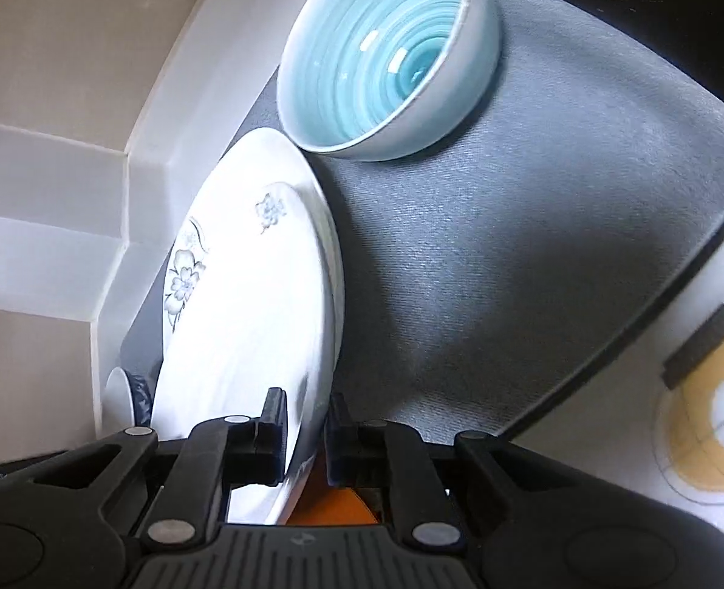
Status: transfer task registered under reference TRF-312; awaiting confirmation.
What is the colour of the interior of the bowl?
The interior of the bowl is turquoise.
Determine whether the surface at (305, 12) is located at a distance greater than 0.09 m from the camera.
Yes
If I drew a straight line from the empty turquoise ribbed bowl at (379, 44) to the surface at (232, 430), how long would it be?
0.208 m
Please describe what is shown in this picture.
A black gripper is positioned at the edge of stacked plates with a floral pattern, which rest on a textured surface near a bowl.
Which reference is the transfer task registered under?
The transfer task is registered under reference TRF-312.
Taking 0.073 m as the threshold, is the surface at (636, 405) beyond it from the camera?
Yes
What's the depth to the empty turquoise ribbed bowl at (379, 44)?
0.217 m
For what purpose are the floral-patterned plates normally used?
Serving food
